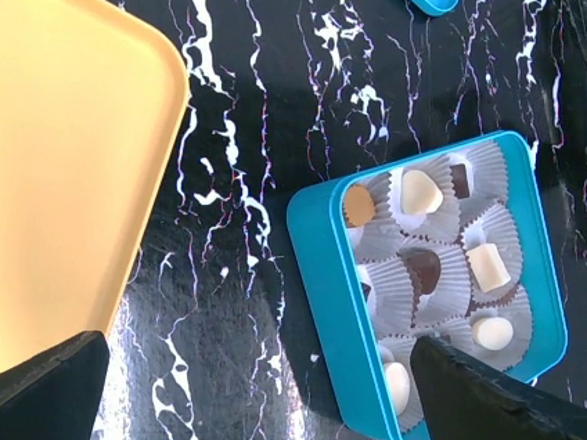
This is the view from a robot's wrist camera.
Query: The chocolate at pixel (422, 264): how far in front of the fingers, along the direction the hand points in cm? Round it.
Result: Approximately 18 centimetres
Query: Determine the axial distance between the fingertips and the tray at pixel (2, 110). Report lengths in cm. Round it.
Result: Approximately 17 centimetres
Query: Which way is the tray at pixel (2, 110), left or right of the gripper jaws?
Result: Left
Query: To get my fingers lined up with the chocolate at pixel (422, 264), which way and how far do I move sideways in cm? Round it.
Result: 11 centimetres to the right
